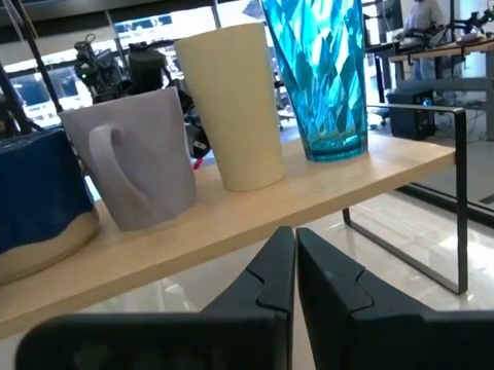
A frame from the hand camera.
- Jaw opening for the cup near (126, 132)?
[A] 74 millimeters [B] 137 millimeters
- [A] 74 millimeters
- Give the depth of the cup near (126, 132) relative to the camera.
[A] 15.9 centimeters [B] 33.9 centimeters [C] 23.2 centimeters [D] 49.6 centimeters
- [C] 23.2 centimeters
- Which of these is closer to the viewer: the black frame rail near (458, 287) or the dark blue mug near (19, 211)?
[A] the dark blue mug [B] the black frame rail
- [A] the dark blue mug
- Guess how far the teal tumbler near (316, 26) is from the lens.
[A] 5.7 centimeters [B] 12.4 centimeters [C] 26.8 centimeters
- [C] 26.8 centimeters
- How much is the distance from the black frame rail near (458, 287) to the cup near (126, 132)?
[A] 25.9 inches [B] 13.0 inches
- [B] 13.0 inches
